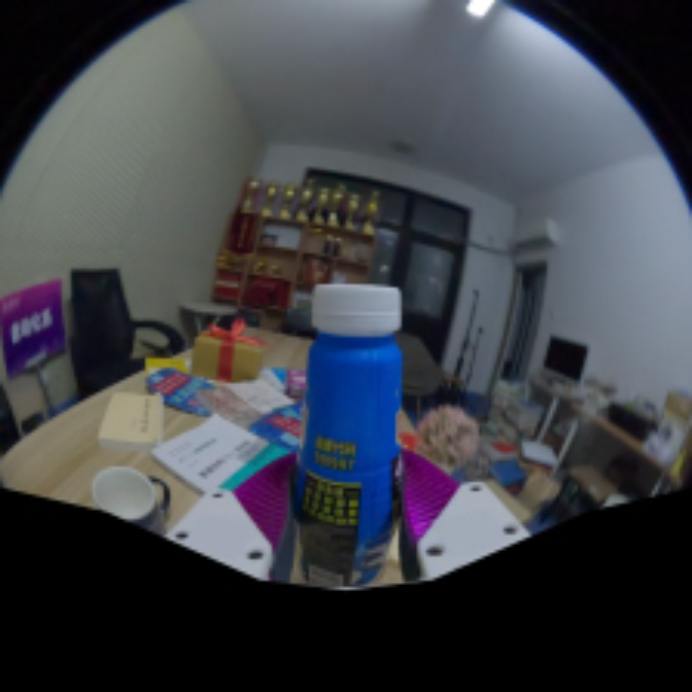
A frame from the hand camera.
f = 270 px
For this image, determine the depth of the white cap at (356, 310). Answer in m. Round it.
Around 0.08m.
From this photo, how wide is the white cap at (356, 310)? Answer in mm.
Around 16mm.
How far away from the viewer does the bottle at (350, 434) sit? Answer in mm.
Around 86mm.
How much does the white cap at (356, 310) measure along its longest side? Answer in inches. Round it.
Around 1in.
